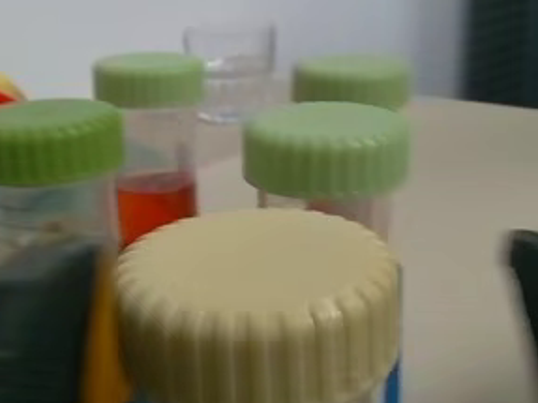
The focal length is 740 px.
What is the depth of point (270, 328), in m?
0.079
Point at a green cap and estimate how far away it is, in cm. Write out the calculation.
Position in the image: (315, 152)
Edges: (244, 150), (409, 150)
Size in the image = 409 − 244 = 165 px
Actual size ≈ 3.4 cm
Depth = focal length × actual size ÷ size in the image = 740 × 3.4 ÷ 165 = 15.2 cm
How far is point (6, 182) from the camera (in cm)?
15.9
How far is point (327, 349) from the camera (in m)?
0.081
